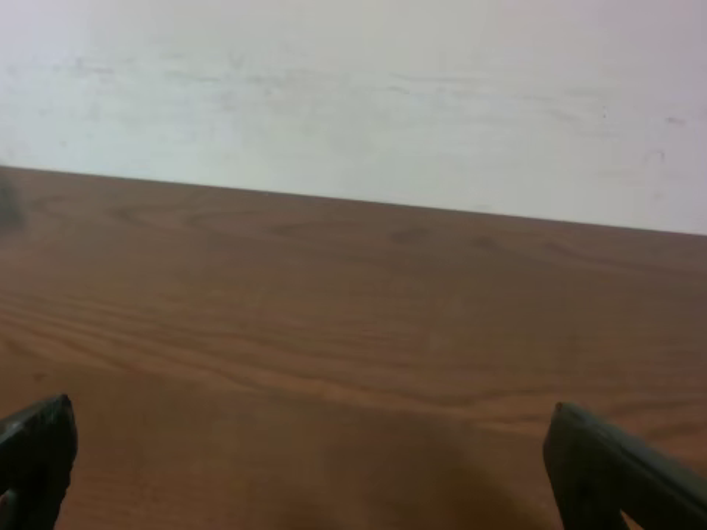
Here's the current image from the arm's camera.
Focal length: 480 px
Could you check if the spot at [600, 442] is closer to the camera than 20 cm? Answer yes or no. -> Yes
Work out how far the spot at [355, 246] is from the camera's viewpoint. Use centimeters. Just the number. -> 51.2
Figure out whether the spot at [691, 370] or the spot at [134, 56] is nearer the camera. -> spot at [691, 370]
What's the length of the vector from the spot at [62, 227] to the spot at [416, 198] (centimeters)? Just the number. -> 41.5
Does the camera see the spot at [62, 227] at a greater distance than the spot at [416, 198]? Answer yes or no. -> No
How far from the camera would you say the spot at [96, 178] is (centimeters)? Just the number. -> 62.3
